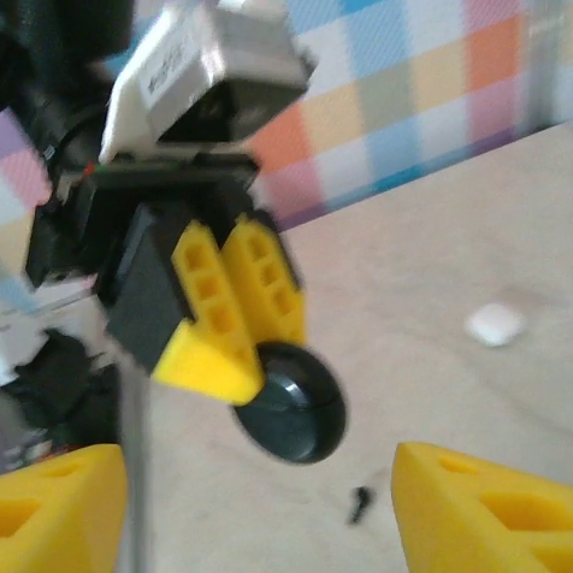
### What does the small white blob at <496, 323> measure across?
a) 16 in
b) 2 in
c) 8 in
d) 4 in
b

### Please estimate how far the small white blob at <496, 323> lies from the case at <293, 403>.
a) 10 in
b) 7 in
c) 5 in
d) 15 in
d

